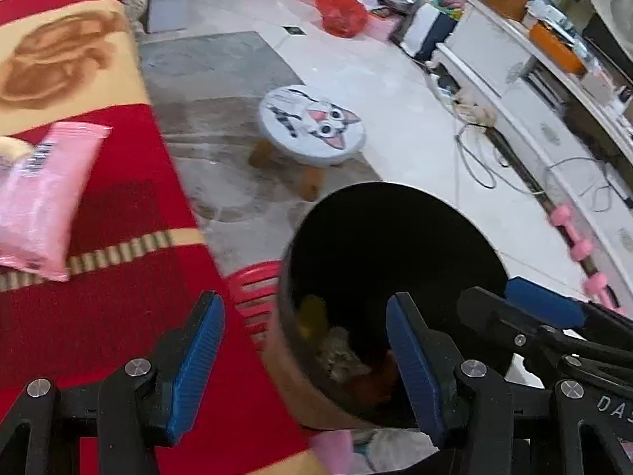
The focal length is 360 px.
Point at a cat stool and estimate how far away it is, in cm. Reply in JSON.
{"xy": [301, 123], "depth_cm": 79.9}
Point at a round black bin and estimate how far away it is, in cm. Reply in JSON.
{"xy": [374, 240], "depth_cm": 34.2}
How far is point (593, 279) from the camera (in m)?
0.988
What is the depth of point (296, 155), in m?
0.757
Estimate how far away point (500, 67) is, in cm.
125.6
